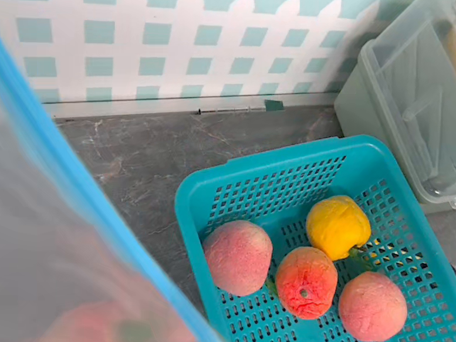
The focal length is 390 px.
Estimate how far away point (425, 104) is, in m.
0.452
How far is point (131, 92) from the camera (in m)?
0.510
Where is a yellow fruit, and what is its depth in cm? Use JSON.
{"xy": [339, 228], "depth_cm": 43.8}
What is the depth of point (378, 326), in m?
0.409
